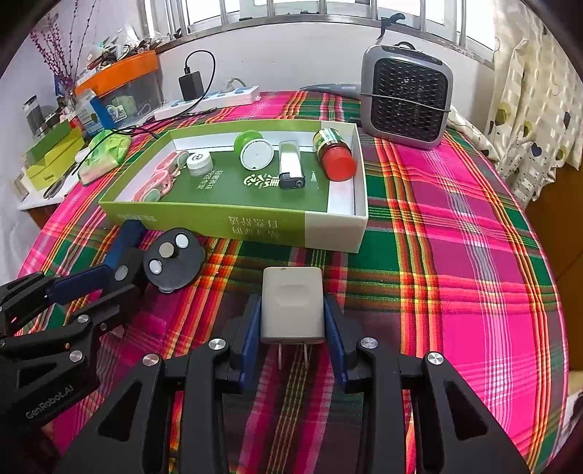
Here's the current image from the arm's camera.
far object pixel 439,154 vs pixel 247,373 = pixel 439,154
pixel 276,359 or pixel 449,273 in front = pixel 276,359
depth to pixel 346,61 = 44 cm
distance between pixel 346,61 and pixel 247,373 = 68 cm
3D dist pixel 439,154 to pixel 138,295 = 36 cm
